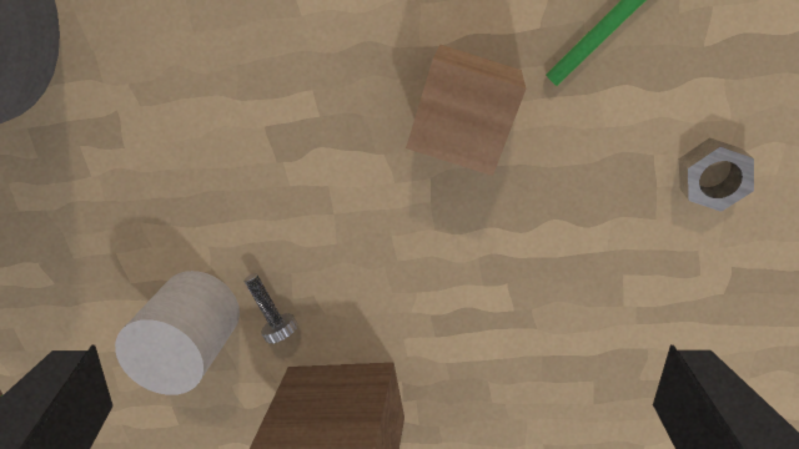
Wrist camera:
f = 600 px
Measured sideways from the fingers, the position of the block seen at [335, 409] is 0.021m to the left.
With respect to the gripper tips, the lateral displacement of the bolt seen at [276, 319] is 0.044m to the left.
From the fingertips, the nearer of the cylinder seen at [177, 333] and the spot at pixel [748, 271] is the cylinder seen at [177, 333].
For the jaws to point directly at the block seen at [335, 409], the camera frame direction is down.
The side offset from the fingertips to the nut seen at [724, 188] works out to 0.110m to the right.
